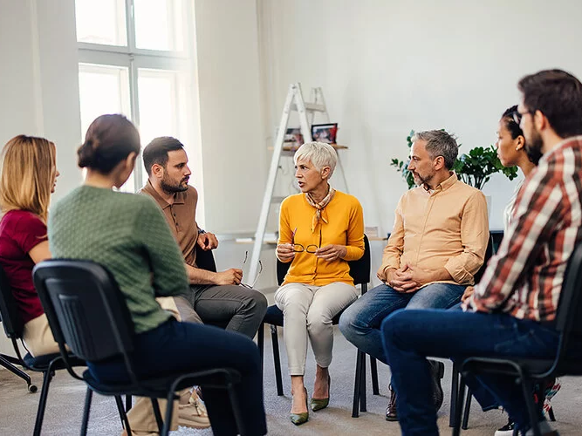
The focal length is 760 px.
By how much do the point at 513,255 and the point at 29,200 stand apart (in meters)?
1.61

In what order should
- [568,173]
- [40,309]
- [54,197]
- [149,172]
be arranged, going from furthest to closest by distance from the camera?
[54,197]
[149,172]
[40,309]
[568,173]

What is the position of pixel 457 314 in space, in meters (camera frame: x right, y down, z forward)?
(0.45, 0.26, 2.06)

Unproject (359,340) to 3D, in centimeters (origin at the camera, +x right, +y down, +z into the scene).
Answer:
(28, 50, 307)

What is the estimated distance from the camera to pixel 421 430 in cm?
216

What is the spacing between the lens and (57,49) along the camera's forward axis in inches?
194

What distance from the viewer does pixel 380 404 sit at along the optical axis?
3.37 metres

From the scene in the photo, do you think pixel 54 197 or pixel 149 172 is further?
pixel 54 197

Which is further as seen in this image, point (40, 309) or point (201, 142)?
point (201, 142)

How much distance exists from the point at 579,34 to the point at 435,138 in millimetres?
1993

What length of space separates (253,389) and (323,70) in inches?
162

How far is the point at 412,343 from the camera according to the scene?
7.00ft

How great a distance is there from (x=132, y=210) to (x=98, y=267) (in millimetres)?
167

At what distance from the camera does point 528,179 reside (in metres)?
1.99

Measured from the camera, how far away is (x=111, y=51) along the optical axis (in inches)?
213

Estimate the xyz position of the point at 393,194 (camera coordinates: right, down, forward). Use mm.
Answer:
(758, -177, 5566)

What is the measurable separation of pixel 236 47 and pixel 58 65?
5.07 ft

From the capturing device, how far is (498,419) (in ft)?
9.92

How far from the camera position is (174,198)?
3.31 metres

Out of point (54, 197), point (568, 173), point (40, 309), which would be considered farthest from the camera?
point (54, 197)

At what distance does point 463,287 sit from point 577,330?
1.15 meters

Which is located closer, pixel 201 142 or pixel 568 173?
pixel 568 173

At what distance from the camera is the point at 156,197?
3247 mm
